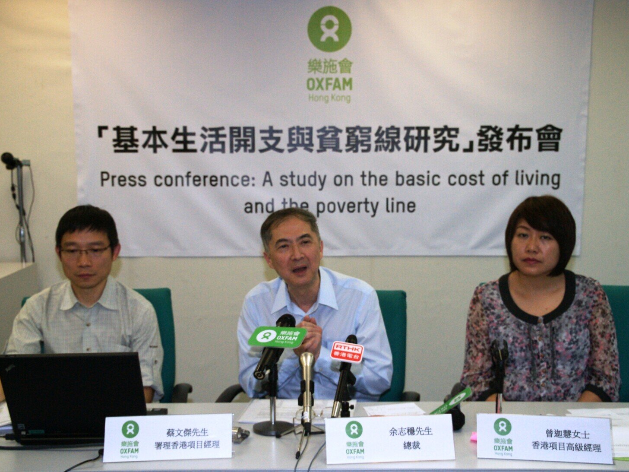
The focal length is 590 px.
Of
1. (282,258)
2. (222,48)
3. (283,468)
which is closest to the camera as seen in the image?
(283,468)

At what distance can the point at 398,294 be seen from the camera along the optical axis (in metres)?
2.41

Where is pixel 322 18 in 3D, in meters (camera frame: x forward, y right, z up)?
(3.19, 0.04, 1.17)

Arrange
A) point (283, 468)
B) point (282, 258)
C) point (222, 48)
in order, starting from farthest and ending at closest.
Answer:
point (222, 48) > point (282, 258) > point (283, 468)

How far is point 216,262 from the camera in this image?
3.36 metres

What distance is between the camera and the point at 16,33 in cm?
323

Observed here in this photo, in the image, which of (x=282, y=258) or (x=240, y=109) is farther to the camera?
(x=240, y=109)

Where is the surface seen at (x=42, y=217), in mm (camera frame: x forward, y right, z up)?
(3306, -1529, 102)

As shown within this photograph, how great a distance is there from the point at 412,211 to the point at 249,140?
0.98m

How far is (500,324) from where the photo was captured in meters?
2.18

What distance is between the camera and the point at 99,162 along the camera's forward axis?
10.7 feet

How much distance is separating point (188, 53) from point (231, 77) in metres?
0.26

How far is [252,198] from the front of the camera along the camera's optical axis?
3270 mm

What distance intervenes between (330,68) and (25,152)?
1763 mm

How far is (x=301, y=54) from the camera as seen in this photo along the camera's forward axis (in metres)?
3.21

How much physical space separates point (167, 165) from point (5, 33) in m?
1.15

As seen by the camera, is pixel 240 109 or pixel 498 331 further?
pixel 240 109

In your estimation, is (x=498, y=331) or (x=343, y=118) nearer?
(x=498, y=331)

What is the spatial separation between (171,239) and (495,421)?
2259mm

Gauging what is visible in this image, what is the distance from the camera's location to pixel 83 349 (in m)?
2.27

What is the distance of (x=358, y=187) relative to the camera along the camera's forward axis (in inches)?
129

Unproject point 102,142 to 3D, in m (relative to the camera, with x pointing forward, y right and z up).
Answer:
(3.23, -1.17, 0.52)

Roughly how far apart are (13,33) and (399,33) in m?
2.12
